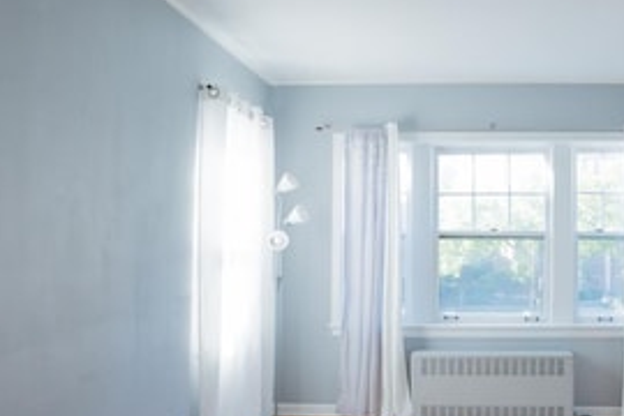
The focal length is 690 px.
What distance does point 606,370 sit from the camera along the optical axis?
483 cm

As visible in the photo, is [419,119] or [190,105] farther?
[419,119]

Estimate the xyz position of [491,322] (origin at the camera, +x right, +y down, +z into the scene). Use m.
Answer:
(1.39, 0.89, 5.16)

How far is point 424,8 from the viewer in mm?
3685

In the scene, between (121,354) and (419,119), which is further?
(419,119)

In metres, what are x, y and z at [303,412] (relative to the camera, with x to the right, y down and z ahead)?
(-0.03, 1.56, 5.34)

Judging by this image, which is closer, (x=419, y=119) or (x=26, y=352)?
(x=26, y=352)

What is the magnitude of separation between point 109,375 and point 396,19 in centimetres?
232

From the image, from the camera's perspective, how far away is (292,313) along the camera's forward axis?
17.8 feet

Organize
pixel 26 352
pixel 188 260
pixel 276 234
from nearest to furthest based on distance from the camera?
pixel 26 352, pixel 188 260, pixel 276 234

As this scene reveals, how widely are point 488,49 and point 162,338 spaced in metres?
2.58

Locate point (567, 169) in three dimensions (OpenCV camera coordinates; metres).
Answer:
(1.98, -0.30, 5.10)

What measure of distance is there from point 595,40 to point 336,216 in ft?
7.46

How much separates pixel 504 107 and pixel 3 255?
3689 mm

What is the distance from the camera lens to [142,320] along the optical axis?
3521 millimetres

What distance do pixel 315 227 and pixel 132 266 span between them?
2160mm

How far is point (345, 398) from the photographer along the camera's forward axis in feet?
17.0

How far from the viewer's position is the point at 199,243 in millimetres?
4066

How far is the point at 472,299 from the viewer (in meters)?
5.25

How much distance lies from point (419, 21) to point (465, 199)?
183 centimetres

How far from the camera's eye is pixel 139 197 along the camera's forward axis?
3537mm

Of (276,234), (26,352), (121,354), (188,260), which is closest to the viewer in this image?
(26,352)

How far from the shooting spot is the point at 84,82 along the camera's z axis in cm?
312
